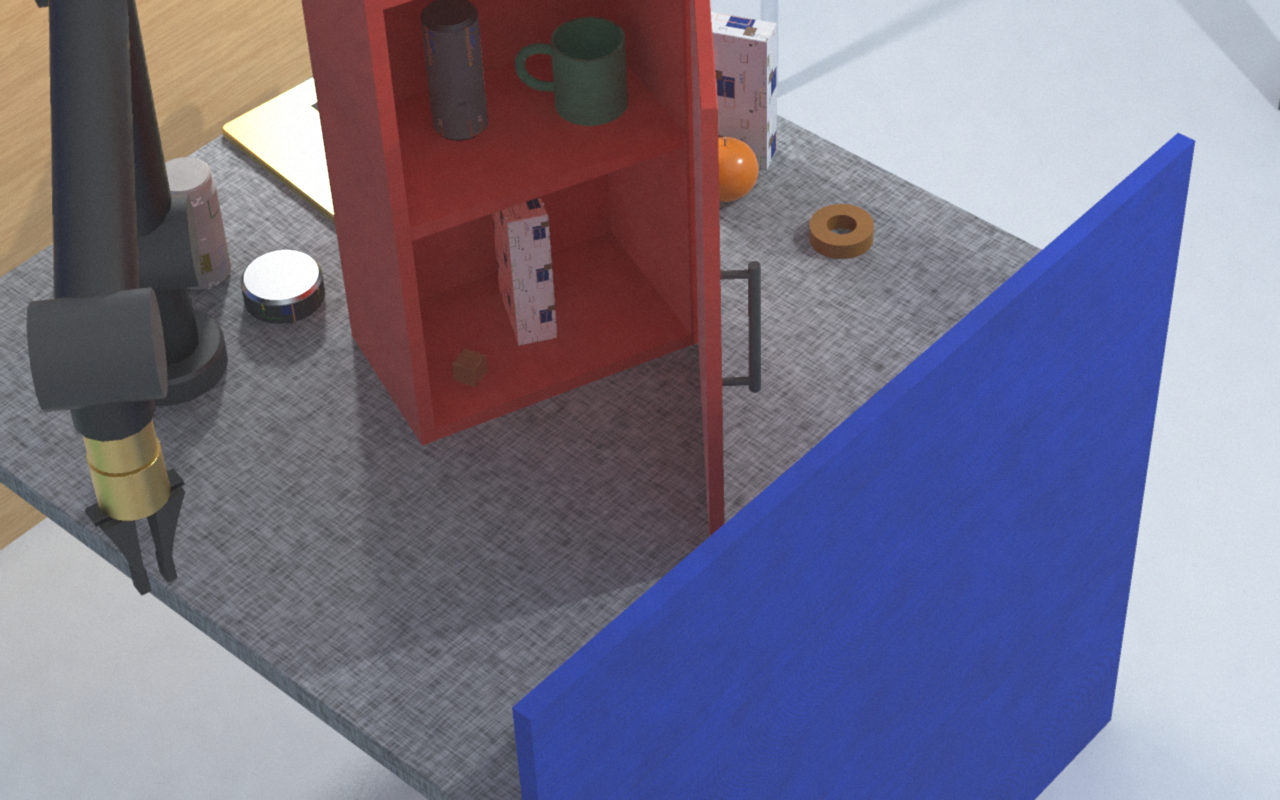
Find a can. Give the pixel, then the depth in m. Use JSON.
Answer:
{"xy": [283, 287], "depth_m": 2.702}

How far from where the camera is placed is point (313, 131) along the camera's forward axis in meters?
2.924

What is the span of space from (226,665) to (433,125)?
3.383 ft

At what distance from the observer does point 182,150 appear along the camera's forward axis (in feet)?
10.944

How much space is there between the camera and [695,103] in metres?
2.291

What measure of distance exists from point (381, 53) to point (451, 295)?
0.501 meters

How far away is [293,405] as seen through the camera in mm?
2626

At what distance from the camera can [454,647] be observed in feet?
7.844

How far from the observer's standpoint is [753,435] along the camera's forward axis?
8.444ft

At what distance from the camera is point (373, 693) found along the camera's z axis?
2355 mm

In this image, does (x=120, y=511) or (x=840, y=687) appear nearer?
(x=120, y=511)

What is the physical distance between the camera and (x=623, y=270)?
2.733 metres

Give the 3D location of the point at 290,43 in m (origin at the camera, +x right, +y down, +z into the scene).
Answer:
(-0.454, -0.463, 3.399)

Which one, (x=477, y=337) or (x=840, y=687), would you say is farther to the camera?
(x=477, y=337)

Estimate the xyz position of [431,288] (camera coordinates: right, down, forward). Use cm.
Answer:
(-21.6, -11.5, 270.8)

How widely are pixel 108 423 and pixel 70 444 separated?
0.476 m

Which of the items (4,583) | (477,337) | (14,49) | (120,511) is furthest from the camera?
(4,583)

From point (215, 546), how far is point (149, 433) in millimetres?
328
